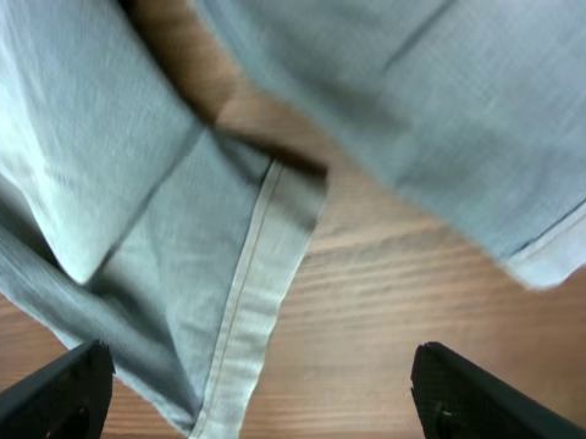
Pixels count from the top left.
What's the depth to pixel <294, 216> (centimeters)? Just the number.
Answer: 23.5
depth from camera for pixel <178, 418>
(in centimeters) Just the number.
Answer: 26.6
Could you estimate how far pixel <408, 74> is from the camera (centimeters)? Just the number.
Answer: 19.7
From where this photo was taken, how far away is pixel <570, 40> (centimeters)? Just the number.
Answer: 18.6
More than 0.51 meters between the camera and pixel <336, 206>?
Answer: nope
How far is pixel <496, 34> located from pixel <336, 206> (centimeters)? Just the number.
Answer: 11.2
